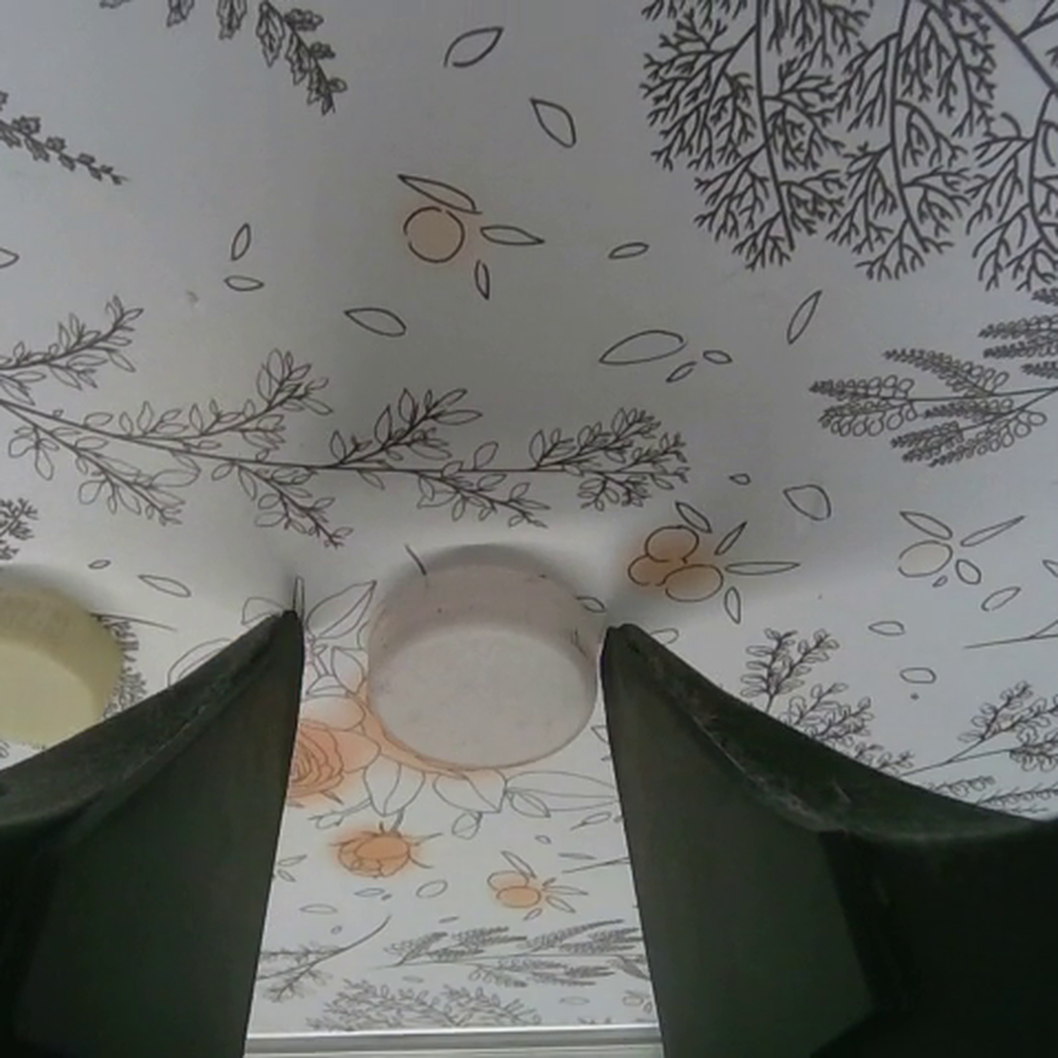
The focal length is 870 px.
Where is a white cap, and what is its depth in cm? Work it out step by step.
Position in the image: (483, 655)
Edge pixels: (369, 663), (596, 663)
Apparent size = 596 - 369 = 227 px
Actual size ≈ 3.8 cm
Depth = focal length × actual size / apparent size = 870 × 3.8 / 227 = 14.6 cm
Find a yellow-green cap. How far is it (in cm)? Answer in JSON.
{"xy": [20, 662], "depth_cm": 14.6}
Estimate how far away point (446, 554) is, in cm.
14.2
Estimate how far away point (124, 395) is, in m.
0.124
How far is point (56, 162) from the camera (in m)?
0.104
